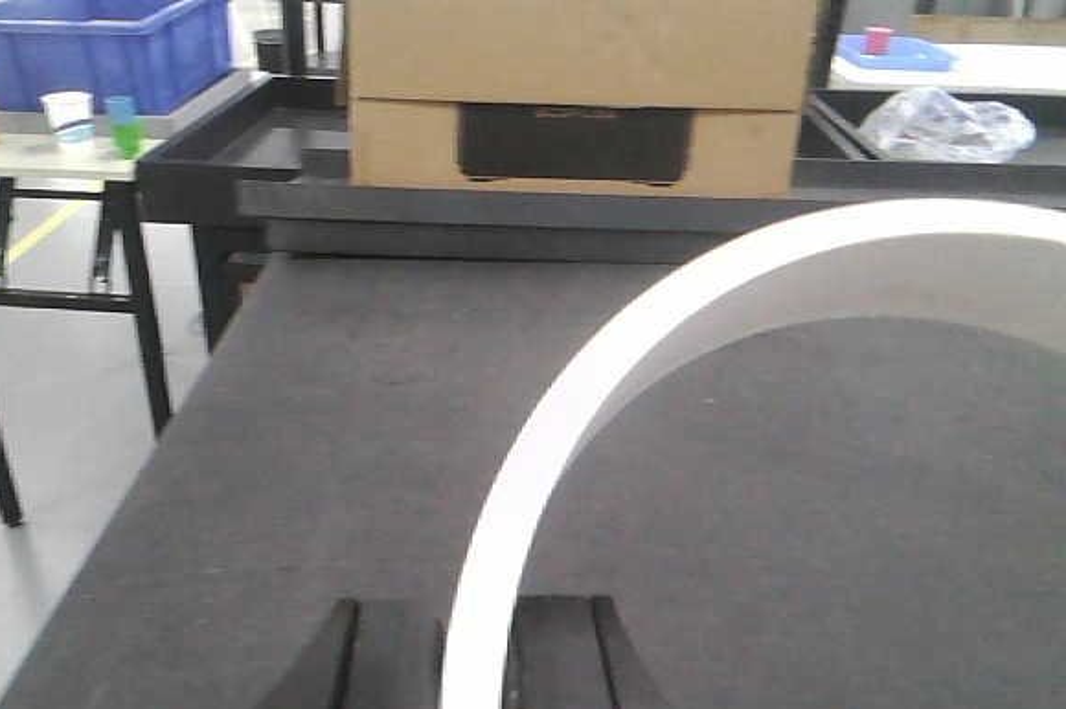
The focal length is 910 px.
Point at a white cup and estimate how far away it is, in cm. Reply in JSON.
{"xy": [67, 109], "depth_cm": 163.2}
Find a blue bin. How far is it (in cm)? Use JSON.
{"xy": [153, 50], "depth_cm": 172.1}
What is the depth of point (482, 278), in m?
1.01
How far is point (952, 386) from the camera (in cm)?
80.7
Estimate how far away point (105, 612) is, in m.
0.55
